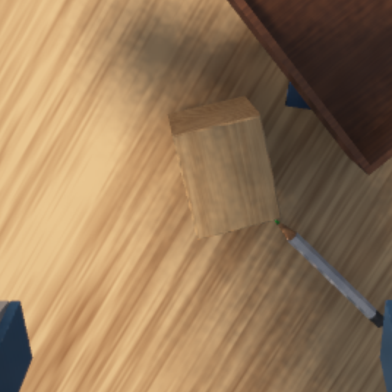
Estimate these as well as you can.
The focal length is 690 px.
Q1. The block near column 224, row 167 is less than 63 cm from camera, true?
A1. yes

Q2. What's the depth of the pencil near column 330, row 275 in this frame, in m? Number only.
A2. 0.428

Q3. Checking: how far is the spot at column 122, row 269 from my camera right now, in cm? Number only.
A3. 42.3

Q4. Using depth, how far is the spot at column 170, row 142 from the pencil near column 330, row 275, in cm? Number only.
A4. 13.0

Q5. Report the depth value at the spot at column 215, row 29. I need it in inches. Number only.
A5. 15.0

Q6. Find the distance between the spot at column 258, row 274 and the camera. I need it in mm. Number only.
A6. 431

